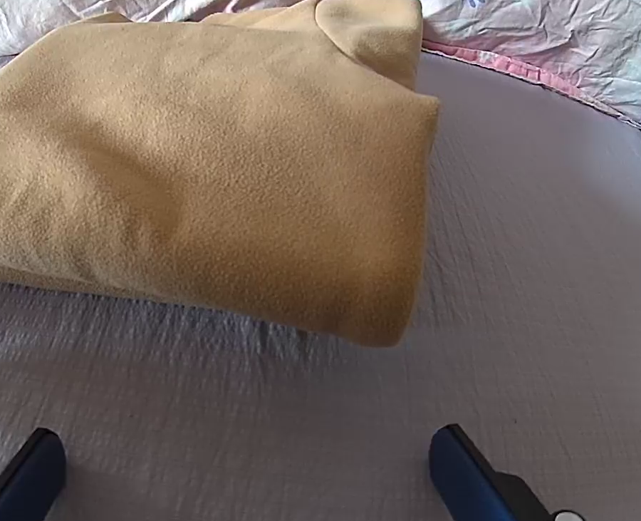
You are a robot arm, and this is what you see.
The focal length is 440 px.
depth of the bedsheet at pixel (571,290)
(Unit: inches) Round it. 6 inches
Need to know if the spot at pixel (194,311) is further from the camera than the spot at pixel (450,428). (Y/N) Y
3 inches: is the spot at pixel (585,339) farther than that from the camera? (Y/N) Y
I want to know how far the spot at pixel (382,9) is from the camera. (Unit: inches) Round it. 8 inches
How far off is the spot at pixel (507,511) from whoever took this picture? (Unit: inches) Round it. 3 inches
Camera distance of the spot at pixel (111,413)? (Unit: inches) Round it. 4 inches
